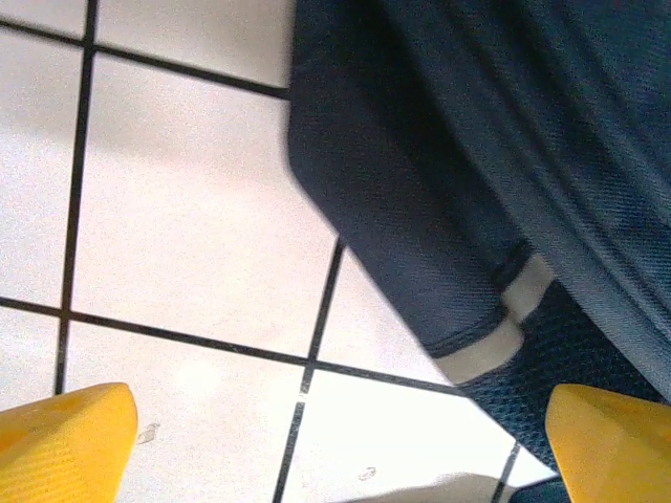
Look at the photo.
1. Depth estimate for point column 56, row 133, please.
5.8 inches
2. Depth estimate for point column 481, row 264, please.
4.7 inches
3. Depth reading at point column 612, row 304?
4.5 inches
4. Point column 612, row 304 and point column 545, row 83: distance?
2.5 inches
